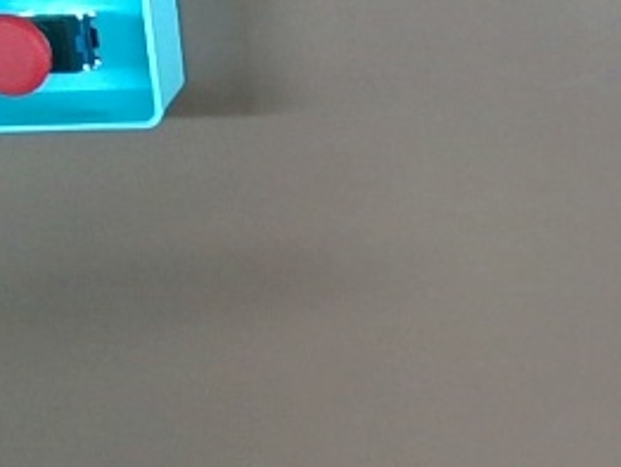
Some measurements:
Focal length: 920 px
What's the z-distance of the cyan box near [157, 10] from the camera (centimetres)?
46.1 centimetres.
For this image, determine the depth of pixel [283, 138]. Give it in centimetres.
52.7 centimetres.
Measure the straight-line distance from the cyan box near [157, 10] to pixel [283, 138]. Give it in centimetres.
10.4 centimetres.
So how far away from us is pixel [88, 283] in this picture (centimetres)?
56.9 centimetres.
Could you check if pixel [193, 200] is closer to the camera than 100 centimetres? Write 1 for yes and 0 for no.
1
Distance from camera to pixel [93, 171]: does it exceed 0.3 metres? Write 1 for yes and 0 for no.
1
